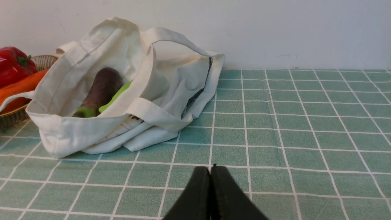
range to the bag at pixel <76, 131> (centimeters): 33.8
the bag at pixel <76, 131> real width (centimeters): 28.5
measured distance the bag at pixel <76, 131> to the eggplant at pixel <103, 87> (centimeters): 10.6
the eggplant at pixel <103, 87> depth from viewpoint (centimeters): 42.4
